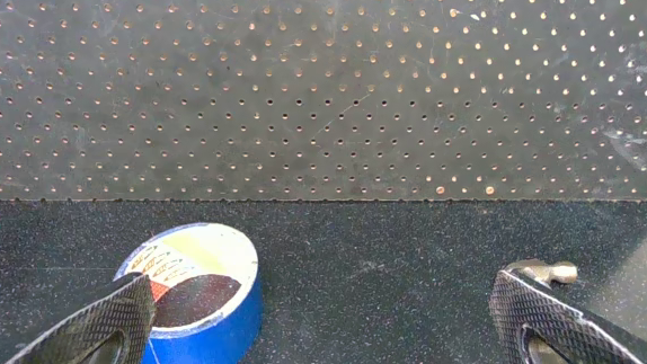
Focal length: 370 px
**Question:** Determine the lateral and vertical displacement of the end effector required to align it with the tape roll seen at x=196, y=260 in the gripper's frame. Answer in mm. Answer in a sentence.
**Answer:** In gripper coordinates, pointing the fingers straight at the tape roll seen at x=196, y=260 calls for a shift of 96 mm left and 117 mm down.

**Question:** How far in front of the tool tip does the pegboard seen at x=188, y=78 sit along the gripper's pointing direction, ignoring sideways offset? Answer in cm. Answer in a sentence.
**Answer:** The gripper's remaining advance to be level with the pegboard seen at x=188, y=78 is 24.2 cm.

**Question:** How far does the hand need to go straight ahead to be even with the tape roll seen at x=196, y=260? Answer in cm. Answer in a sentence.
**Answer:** The approach-axis offset between the TCP and the tape roll seen at x=196, y=260 is 13.0 cm.

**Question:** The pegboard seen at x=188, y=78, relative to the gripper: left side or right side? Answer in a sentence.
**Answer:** Horizontally, the pegboard seen at x=188, y=78 is offset from the gripper to the left.

